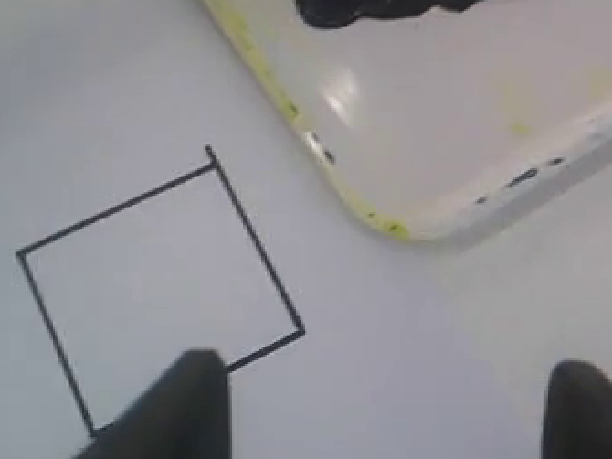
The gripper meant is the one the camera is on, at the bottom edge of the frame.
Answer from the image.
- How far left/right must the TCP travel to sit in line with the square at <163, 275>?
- left: 88 mm
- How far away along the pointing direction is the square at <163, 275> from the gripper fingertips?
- roughly 209 mm
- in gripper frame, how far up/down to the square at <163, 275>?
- down: 71 mm
